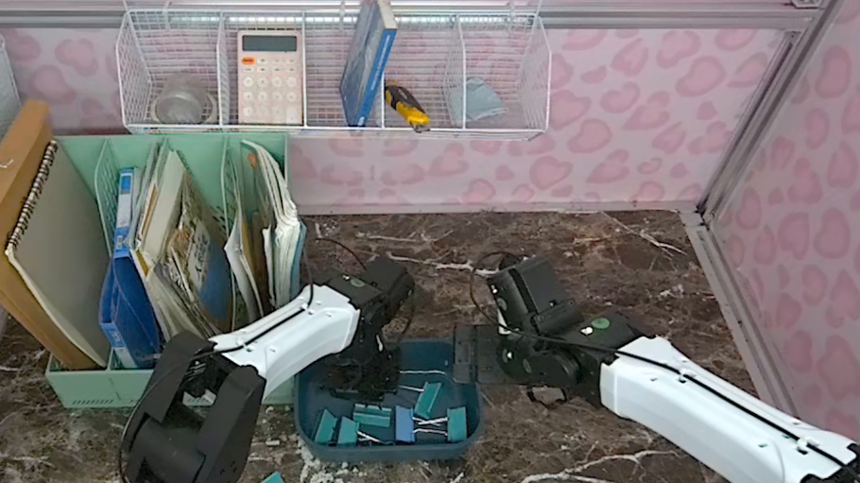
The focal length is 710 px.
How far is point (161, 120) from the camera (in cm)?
98.0
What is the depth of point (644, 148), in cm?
117.7
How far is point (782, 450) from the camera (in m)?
0.482
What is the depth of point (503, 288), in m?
0.703
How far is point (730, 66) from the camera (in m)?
1.062
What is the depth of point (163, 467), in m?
0.589
